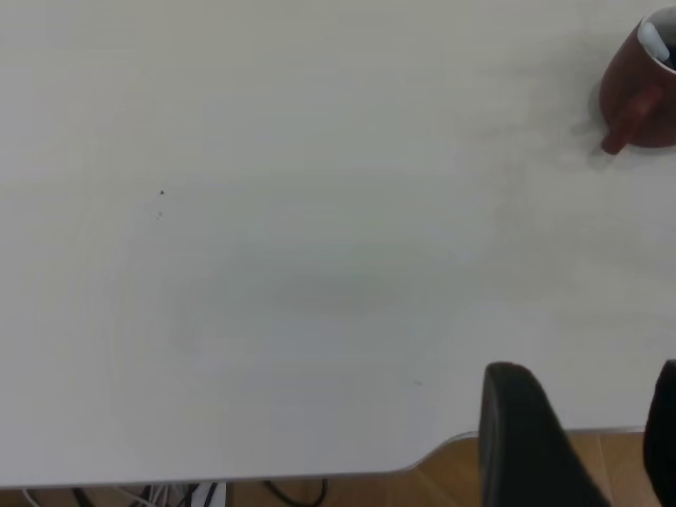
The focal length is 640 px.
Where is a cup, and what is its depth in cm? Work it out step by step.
Position in the image: (638, 95)
Edges: (637, 25), (637, 146)
Apparent size = 146 - 25 = 121 px
Real size ≈ 10.3 cm
Distance = focal length · real size / apparent size = 640 · 10.3 / 121 = 54.5 cm
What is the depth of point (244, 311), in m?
0.51
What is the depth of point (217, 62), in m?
0.61
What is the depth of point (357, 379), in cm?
48.3
